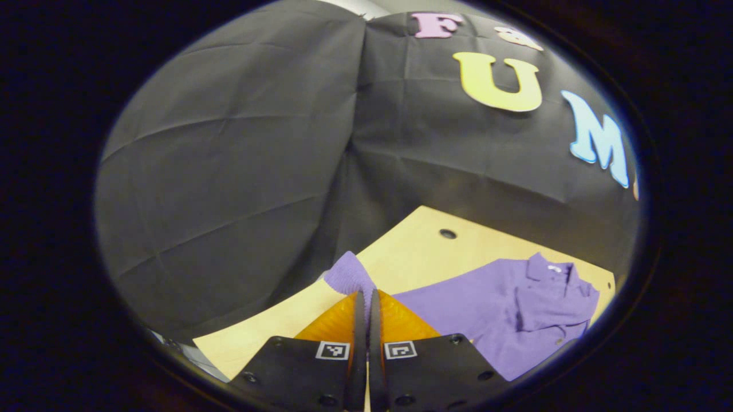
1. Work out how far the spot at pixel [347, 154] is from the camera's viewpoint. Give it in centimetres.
Approx. 98.6 centimetres.
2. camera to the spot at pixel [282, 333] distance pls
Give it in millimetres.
Approx. 176 millimetres.
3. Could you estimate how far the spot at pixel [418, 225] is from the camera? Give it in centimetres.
Approx. 55.0 centimetres.
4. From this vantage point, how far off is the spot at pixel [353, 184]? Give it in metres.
Approx. 1.017 metres.
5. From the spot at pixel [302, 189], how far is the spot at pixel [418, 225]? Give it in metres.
Approx. 0.533 metres.
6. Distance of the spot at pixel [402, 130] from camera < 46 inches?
Yes.
